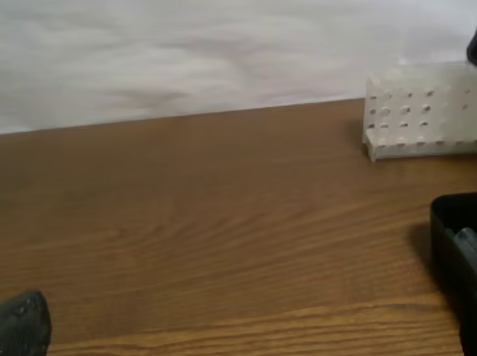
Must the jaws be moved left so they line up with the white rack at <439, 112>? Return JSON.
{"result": false}
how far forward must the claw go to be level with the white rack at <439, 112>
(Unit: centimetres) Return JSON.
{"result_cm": 38.1}
